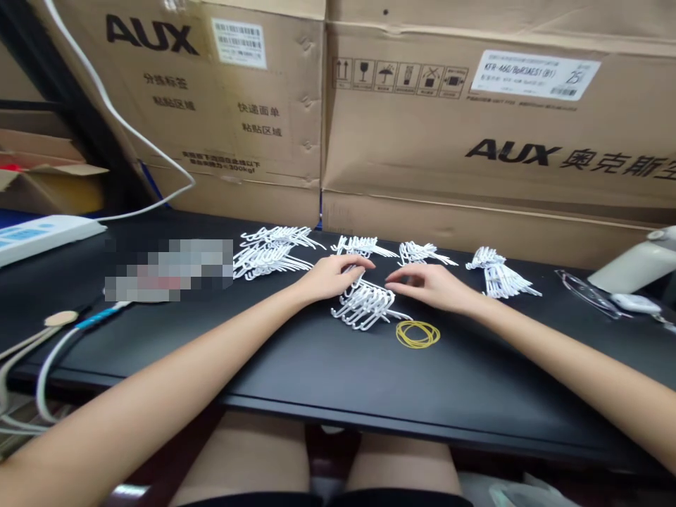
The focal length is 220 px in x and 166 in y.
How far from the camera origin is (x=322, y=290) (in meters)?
0.274

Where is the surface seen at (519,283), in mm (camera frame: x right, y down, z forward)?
(302, 65, 331)

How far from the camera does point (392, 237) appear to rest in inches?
19.52

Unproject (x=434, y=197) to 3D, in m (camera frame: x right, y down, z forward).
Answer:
(0.188, -0.145, 0.411)

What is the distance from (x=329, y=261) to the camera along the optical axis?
12.22 inches

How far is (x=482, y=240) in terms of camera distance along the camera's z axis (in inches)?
17.88

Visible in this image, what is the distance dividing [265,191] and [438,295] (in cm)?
42.4

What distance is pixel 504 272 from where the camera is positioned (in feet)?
1.108

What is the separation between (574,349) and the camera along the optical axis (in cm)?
18.9

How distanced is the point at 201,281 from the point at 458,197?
491mm

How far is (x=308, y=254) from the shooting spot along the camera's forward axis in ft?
1.417

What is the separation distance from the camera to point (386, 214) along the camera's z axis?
461mm

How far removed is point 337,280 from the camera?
286 mm

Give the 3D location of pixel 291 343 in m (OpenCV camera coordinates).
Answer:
(-0.051, 0.137, 0.261)
